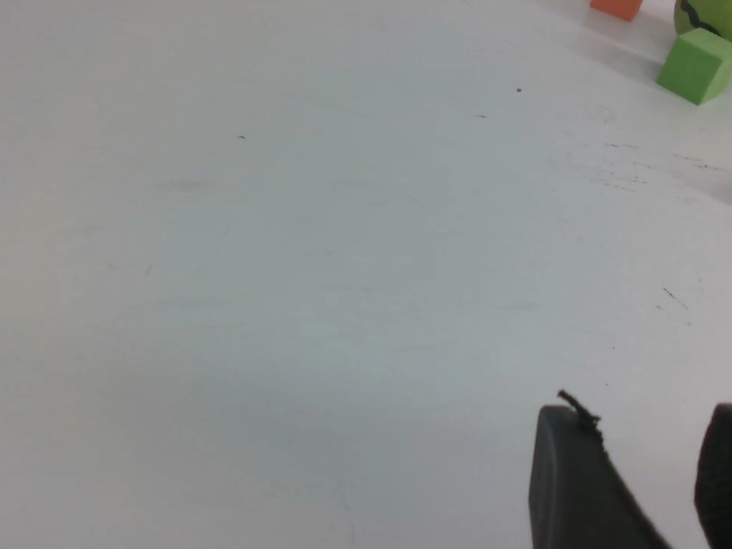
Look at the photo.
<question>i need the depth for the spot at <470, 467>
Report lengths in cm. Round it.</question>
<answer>About 24 cm</answer>
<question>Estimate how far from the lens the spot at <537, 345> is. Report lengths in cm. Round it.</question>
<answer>About 29 cm</answer>
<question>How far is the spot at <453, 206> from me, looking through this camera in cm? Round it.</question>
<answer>About 35 cm</answer>
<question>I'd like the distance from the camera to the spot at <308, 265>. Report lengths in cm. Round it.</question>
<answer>About 30 cm</answer>
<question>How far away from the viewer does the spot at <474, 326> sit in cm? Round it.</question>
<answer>About 29 cm</answer>
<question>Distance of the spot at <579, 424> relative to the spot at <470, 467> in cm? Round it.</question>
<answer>About 14 cm</answer>
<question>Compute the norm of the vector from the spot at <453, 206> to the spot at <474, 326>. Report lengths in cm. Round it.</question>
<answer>About 8 cm</answer>
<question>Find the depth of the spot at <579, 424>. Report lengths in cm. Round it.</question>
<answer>About 11 cm</answer>
